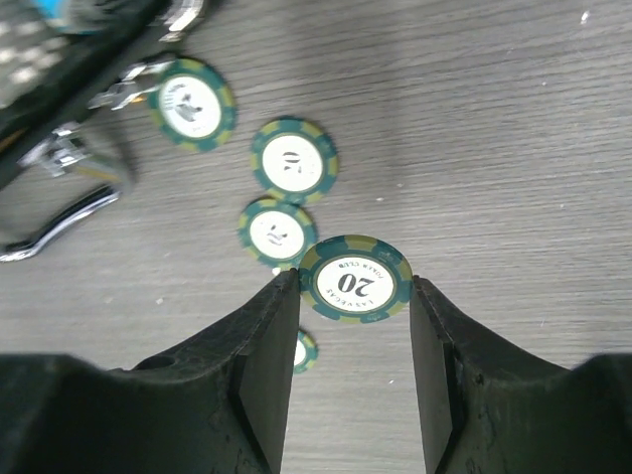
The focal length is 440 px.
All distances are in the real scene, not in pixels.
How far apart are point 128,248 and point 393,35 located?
178 mm

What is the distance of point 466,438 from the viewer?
0.070 m

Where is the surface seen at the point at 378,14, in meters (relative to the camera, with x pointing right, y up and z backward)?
(0.023, 0.082, -0.158)

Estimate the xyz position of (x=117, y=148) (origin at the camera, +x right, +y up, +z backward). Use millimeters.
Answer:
(-94, 42, -218)

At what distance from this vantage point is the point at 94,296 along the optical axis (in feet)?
0.908

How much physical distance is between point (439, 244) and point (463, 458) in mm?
137

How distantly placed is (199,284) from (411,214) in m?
0.126

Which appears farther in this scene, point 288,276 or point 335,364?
point 335,364

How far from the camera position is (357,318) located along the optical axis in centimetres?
15.3

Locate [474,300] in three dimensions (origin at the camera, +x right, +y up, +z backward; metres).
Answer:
(0.080, -0.032, -0.212)

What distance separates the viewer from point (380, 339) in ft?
0.789

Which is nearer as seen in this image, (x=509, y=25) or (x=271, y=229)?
(x=509, y=25)

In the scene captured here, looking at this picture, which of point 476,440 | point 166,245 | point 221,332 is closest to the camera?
point 476,440

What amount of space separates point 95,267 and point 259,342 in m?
0.207

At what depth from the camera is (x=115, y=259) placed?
0.256m

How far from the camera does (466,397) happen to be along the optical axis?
0.228 ft

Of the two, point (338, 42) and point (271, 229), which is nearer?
point (338, 42)

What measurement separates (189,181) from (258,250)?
47 mm

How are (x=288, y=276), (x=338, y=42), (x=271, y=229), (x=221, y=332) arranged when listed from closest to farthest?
1. (x=221, y=332)
2. (x=288, y=276)
3. (x=338, y=42)
4. (x=271, y=229)

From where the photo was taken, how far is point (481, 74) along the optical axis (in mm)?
159

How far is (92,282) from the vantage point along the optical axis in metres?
0.271

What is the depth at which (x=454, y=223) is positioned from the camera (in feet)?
0.635

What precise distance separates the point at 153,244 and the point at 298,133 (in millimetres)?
109
